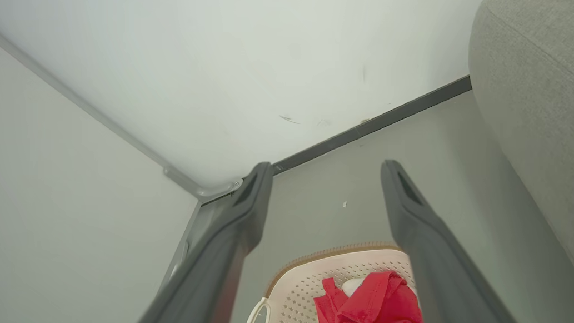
In this photo, of pixel 550,205 and pixel 190,86, the one closer to the camera is pixel 550,205.
Looking through the camera, pixel 288,46 is about 663 millimeters away.
Of pixel 143,145 and pixel 276,254, the shallower in depth is pixel 276,254.
In camera coordinates, pixel 101,87 has a depth of 807 millimeters.
The distance from the camera to pixel 14,40 is 730 millimeters.
